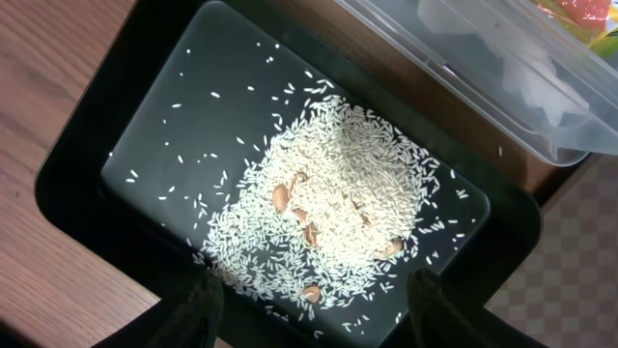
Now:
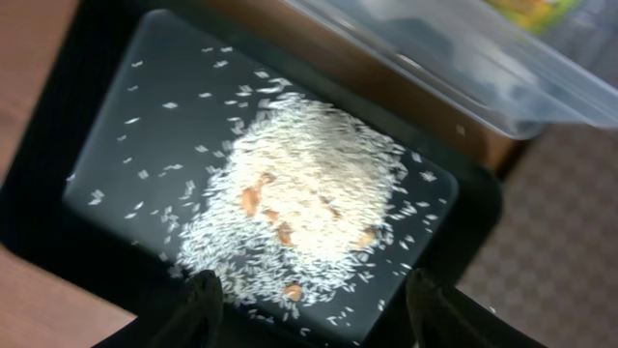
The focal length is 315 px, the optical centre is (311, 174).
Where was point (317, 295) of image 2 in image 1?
[335, 299]
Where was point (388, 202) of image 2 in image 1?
[417, 215]
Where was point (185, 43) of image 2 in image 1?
[237, 35]
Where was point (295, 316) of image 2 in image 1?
[311, 318]
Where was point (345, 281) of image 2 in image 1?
[364, 289]
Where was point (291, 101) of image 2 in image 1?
[332, 104]
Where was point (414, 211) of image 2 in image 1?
[442, 226]
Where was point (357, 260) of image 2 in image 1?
[379, 269]
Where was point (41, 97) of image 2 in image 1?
[98, 73]
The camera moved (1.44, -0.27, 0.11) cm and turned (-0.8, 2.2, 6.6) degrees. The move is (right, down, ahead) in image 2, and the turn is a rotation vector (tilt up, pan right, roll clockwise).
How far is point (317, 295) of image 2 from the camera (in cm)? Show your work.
In image 1: (335, 299)
Lens distortion: small
Corrected for the turn = (335, 299) rotated by (0.8, -2.2, -6.6) degrees = (337, 291)
Disparity in x = 337 - 317 = 20 px
Pixels from centre = 337 - 311 = 26 px
Depth = (focal length * move right - pixels from centre * move ahead) / disparity = (315 * 1.44 - 26 * 0.11) / 20 = (453.6 - 2.86) / 20 = 450.74 / 20 = 22.5 cm
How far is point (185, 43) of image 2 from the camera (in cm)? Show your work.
In image 1: (237, 35)
Lens distortion: small
Corrected for the turn = (237, 35) rotated by (0.8, -2.2, -6.6) degrees = (208, 38)
Disparity in x = 208 - 185 = 23 px
Pixels from centre = 208 - 311 = -103 px
Depth = (focal length * move right - pixels from centre * move ahead) / disparity = (315 * 1.44 - (-103) * 0.11) / 23 = (453.6 - (-11.33)) / 23 = 464.93 / 23 = 20.2 cm
